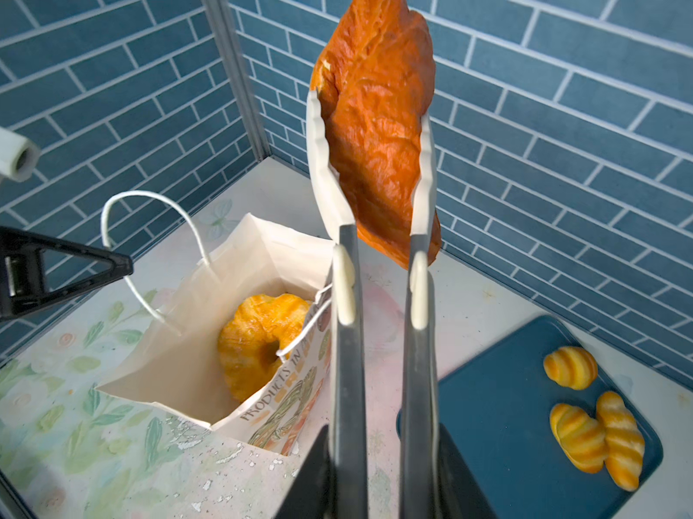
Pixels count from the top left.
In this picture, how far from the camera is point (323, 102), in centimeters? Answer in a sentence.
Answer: In this image, the depth of point (323, 102) is roughly 15.5 cm.
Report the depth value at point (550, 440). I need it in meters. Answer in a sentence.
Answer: The depth of point (550, 440) is 0.436 m.
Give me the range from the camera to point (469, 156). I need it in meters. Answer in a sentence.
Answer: From the lens, point (469, 156) is about 0.487 m away.
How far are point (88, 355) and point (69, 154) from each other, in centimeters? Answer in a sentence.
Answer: The Euclidean distance from point (88, 355) to point (69, 154) measures 32.4 cm.
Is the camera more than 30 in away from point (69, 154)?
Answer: no
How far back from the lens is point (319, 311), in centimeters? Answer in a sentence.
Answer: The distance between the lens and point (319, 311) is 30.3 cm.
